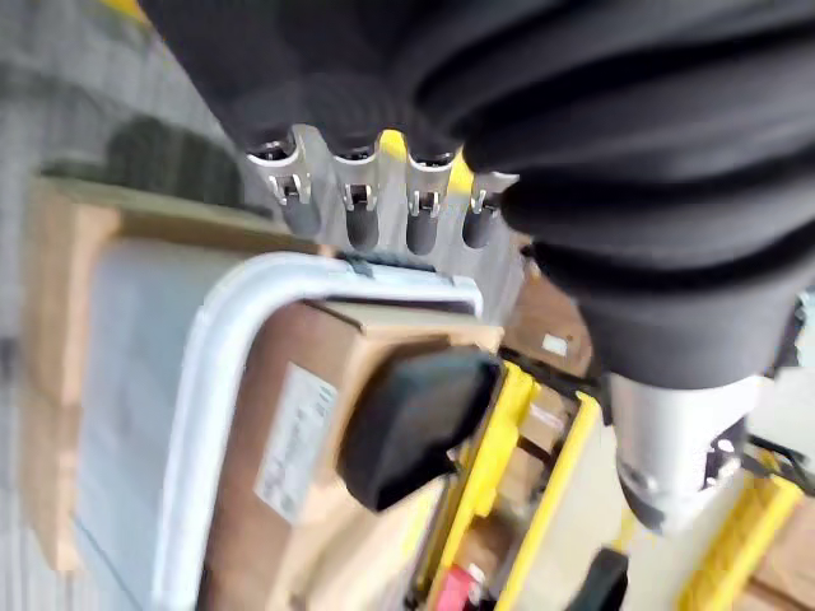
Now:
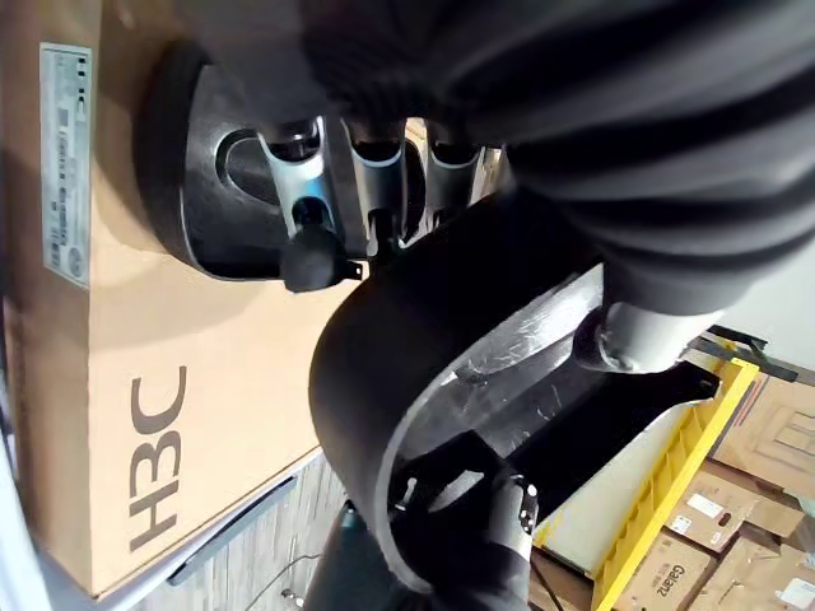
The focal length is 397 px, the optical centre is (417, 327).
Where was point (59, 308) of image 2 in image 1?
[251, 518]
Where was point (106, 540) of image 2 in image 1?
out of view
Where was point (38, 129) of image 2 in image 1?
[261, 401]
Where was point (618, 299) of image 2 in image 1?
on the gripper
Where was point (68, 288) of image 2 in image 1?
[261, 506]
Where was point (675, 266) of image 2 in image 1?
on the gripper
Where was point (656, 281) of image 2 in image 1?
on the gripper
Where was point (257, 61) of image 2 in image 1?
on the gripper
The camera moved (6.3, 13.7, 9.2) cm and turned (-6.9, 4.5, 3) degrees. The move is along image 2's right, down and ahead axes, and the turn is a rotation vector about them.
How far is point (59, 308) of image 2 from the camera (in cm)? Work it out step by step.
In image 1: (251, 518)
Lens distortion: small
With the camera's turn undone = (251, 518) rotated by (6.9, -4.5, -3) degrees = (232, 476)
Parallax in x = 232 − 59 = 173 px
Pixels from centre = 232 − 417 = -185 px
Depth = (focal length × move right − pixels from centre × move ahead) ÷ parallax = (397 × 6.3 − (-185) × 9.2) ÷ 173 = (2501.1 − (-1702)) ÷ 173 = 4203.1 ÷ 173 = 24.3 cm
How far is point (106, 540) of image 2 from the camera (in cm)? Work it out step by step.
In image 1: out of view, so can't triangulate
Estimated depth ≈ 29.5 cm
